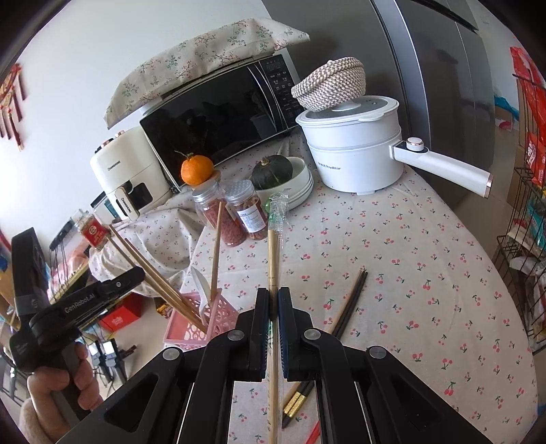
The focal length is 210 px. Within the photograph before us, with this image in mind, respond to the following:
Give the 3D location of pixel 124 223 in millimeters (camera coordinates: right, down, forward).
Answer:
(-530, -61, 602)

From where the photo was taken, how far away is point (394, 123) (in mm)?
316

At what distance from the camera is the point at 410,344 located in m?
0.196

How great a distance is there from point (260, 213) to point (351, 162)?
20.9 centimetres

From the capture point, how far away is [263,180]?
0.452 m

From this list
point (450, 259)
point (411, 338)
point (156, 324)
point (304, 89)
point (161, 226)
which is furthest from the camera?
point (156, 324)

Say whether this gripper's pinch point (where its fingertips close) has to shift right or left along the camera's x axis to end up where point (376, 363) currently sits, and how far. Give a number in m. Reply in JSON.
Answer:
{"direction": "right", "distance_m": 0.036}

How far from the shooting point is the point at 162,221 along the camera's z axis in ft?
1.955

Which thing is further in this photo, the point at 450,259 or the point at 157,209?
the point at 157,209

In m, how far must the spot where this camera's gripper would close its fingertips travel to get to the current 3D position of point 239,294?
0.250

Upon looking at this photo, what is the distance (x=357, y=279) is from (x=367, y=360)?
0.812ft

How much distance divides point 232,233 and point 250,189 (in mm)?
109

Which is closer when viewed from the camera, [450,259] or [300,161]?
[450,259]

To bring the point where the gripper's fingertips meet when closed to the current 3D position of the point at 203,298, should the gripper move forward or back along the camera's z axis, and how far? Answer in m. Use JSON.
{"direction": "forward", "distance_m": 0.111}

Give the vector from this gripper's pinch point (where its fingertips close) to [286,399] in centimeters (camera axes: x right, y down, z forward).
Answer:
(1.3, 15.7, 7.4)

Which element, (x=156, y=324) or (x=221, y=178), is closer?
(x=221, y=178)

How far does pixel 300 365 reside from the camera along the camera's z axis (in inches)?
2.61

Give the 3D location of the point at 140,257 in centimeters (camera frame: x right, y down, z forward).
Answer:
(-18.5, 2.4, 24.7)

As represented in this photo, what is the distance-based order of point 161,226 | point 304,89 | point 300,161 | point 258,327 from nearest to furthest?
point 258,327, point 304,89, point 300,161, point 161,226

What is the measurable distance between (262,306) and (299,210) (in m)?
0.388

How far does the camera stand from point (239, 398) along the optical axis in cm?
22.4

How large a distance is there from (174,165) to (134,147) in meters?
0.179

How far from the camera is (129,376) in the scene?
0.628 meters

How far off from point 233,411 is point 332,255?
291 millimetres

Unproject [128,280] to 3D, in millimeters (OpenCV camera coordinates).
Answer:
(-154, 42, 180)

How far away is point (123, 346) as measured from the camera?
76.9 cm

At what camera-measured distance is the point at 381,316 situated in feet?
0.793
